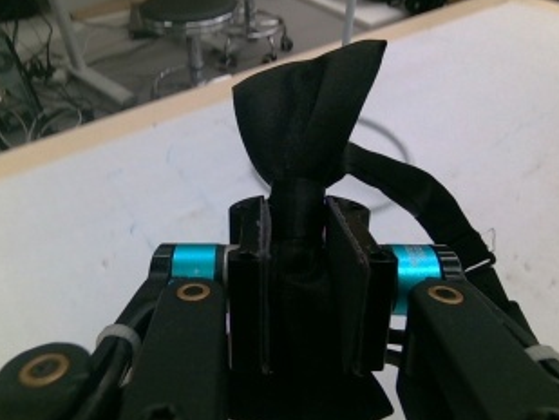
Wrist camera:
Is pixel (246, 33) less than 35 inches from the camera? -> no
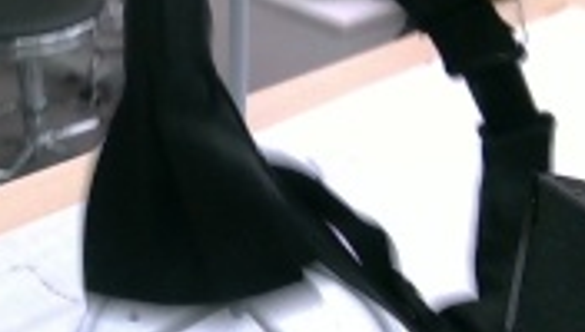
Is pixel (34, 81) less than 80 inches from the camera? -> yes
